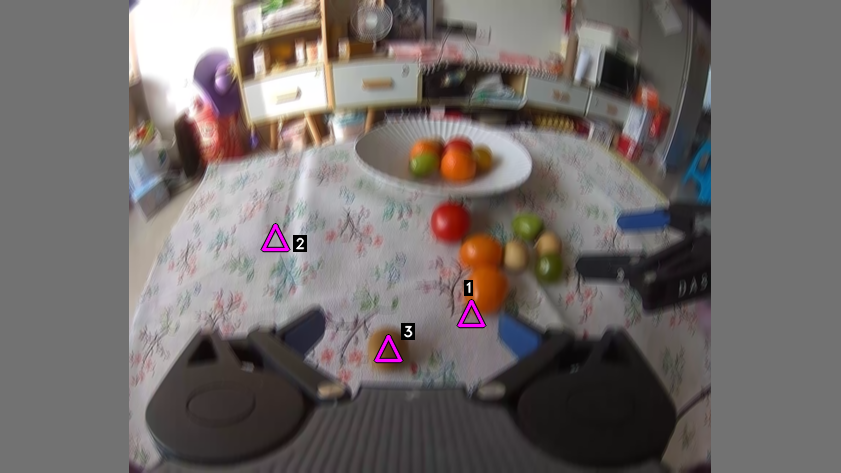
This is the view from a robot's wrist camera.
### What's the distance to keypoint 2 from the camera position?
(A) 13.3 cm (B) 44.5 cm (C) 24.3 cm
(C) 24.3 cm

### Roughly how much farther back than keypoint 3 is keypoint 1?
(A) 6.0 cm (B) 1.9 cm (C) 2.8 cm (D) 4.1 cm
(D) 4.1 cm

